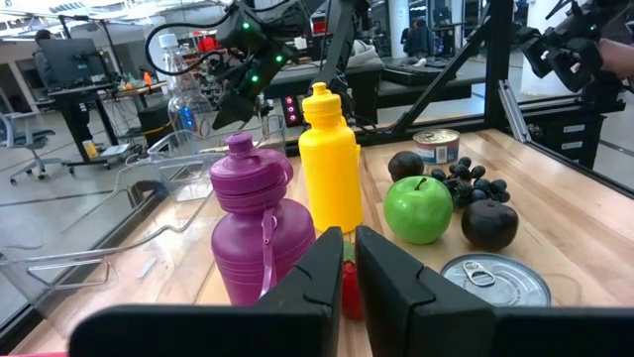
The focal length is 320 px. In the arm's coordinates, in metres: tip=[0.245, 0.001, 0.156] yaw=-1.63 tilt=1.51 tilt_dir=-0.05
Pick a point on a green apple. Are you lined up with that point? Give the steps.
Green apple: at (419, 204)
Spot straight below the gripper: below the image
Error right in the image ≈ 0.084 m
Error up in the image ≈ 0.226 m
Image right, in the arm's axes = (cos(yaw), sin(yaw)) = (cos(-1.63), sin(-1.63)) = (-0.059, -0.998)
Image up, in the arm's axes = (-sin(yaw), cos(yaw)) = (0.998, -0.059)
Move = error right · image right + error up · image up = 0.084 · (-0.059, -0.998) + 0.226 · (0.998, -0.059) = (0.221, -0.097) m
Goal = tip + move = (0.245, 0.001) + (0.221, -0.097) = (0.466, -0.096) m
Distance to move = √(0.221² + (-0.097)²) = 0.241 m
Lined up (within 0.02 m)? 0.241 ≥ 0.02, so no
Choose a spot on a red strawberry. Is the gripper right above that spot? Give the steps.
Red strawberry: at (351, 298)
Spot straight below the gripper: below the image
Error right in the image ≈ -0.006 m
Error up in the image ≈ 0.128 m
Image right, in the arm's axes = (cos(yaw), sin(yaw)) = (cos(-1.63), sin(-1.63)) = (-0.059, -0.998)
Image up, in the arm's axes = (-sin(yaw), cos(yaw)) = (0.998, -0.059)
Move = error right · image right + error up · image up = -0.006 · (-0.059, -0.998) + 0.128 · (0.998, -0.059) = (0.128, -0.002) m
Goal = tip + move = (0.245, 0.001) + (0.128, -0.002) = (0.373, -0.001) m
Distance to move = √(0.128² + (-0.002)²) = 0.128 m
Lined up (within 0.02 m)? 0.128 ≥ 0.02, so no
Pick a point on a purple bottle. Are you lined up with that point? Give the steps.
Purple bottle: at (263, 236)
Spot straight below the gripper: below the image
Error right in the image ≈ -0.051 m
Error up in the image ≈ 0.073 m
Image right, in the arm's axes = (cos(yaw), sin(yaw)) = (cos(-1.63), sin(-1.63)) = (-0.059, -0.998)
Image up, in the arm's axes = (-sin(yaw), cos(yaw)) = (0.998, -0.059)
Move = error right · image right + error up · image up = -0.051 · (-0.059, -0.998) + 0.073 · (0.998, -0.059) = (0.076, 0.047) m
Goal = tip + move = (0.245, 0.001) + (0.076, 0.047) = (0.321, 0.048) m
Distance to move = √(0.076² + 0.047²) = 0.089 m
Lined up (within 0.02 m)? 0.089 ≥ 0.02, so no
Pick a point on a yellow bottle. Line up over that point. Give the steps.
Yellow bottle: at (329, 148)
Spot straight below the gripper: below the image
Error right in the image ≈ -0.007 m
Error up in the image ≈ 0.276 m
Image right, in the arm's axes = (cos(yaw), sin(yaw)) = (cos(-1.63), sin(-1.63)) = (-0.059, -0.998)
Image up, in the arm's axes = (-sin(yaw), cos(yaw)) = (0.998, -0.059)
Move = error right · image right + error up · image up = -0.007 · (-0.059, -0.998) + 0.276 · (0.998, -0.059) = (0.276, -0.009) m
Goal = tip + move = (0.245, 0.001) + (0.276, -0.009) = (0.521, -0.008) m
Distance to move = √(0.276² + (-0.009)²) = 0.276 m
Lined up before moving (within 0.02 m)? 0.276 ≥ 0.02, so no
